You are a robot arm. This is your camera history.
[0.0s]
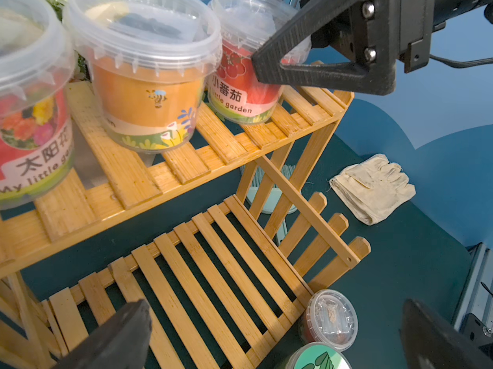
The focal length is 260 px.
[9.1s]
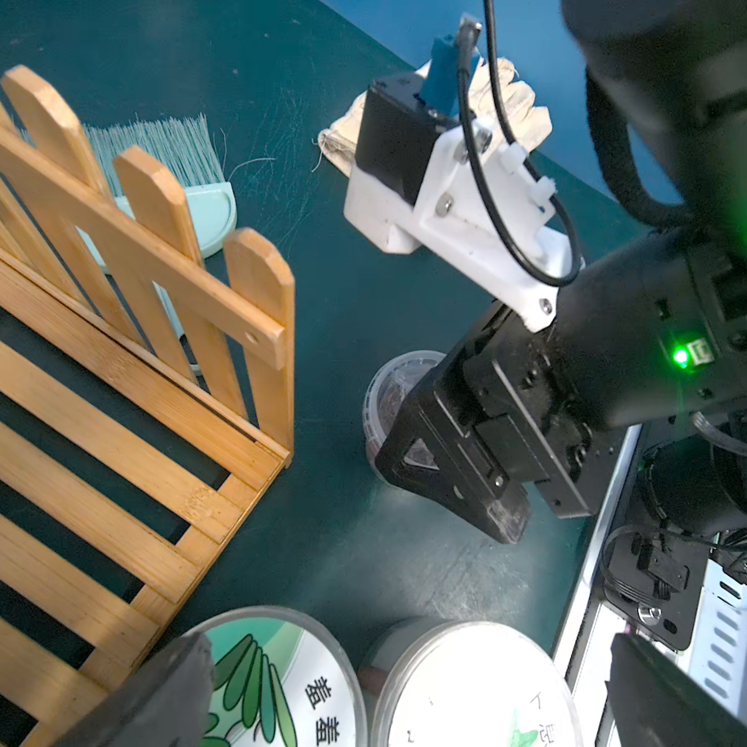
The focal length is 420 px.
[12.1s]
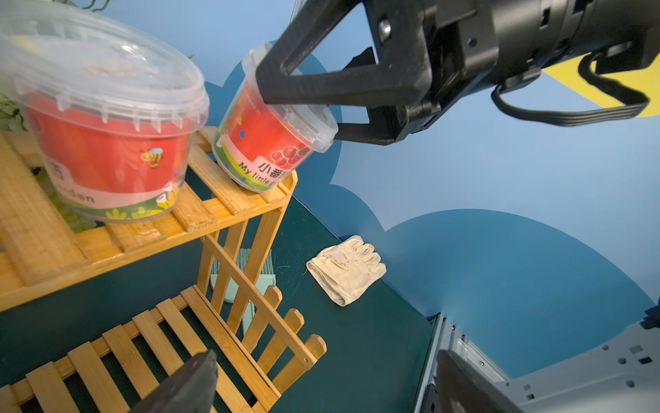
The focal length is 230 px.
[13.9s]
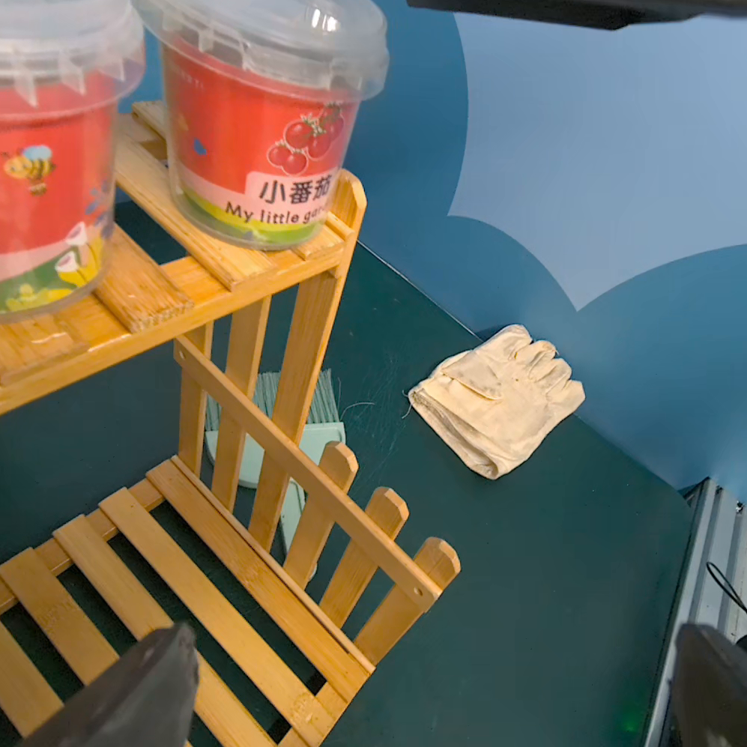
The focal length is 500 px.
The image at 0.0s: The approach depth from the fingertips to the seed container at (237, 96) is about 4.6 inches.
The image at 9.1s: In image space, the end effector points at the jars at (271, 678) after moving down.
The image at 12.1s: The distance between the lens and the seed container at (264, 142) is 5.5 inches.
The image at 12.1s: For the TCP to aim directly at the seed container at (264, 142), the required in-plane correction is 1.5 inches left and 2.6 inches up.
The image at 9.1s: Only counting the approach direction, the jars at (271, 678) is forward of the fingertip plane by 1.1 inches.
